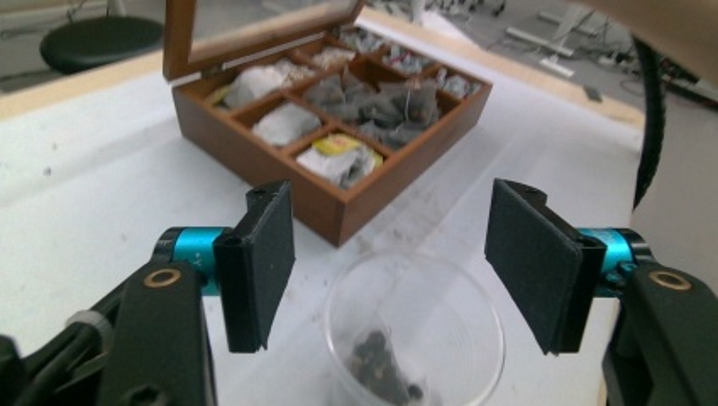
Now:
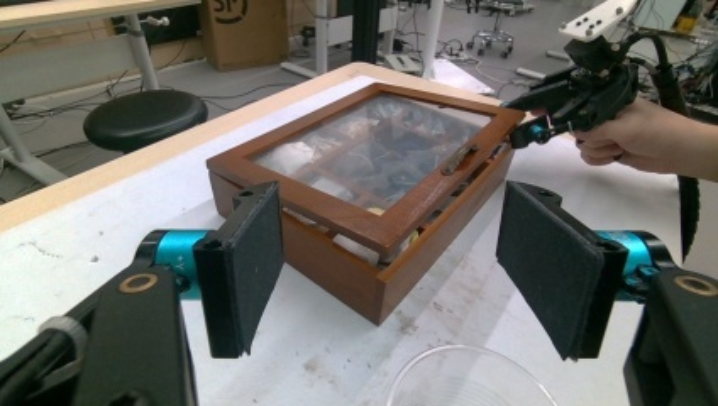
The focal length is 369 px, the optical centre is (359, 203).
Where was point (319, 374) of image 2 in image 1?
hidden
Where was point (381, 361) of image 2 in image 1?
[338, 280]
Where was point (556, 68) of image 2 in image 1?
[545, 32]
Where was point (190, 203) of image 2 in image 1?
[151, 121]
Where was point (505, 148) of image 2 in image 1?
[480, 88]
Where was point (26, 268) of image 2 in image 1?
out of view
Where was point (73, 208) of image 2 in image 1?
[23, 121]
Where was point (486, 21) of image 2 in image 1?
out of view
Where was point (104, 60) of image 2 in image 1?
out of view
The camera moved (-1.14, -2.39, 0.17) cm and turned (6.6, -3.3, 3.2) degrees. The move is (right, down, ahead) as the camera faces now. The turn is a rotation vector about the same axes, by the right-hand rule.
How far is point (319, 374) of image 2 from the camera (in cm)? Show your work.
In image 1: hidden, so can't triangulate
Estimated depth ≈ 24.0 cm
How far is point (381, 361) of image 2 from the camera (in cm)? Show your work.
In image 1: (338, 280)
Lens distortion: small
With the camera's turn undone = (338, 280) rotated by (-6.6, 3.3, -3.2) degrees = (365, 326)
Disparity in y = 326 − 361 = -35 px
Pixels from centre = 326 − 203 = 123 px
Depth = (focal length × move down − pixels from centre × move ahead) ÷ disparity = (369 × (-2.39) − 123 × 0.17) ÷ (-35) = (-881.91 − 20.91) ÷ (-35) = -902.82 ÷ (-35) = 25.8 cm
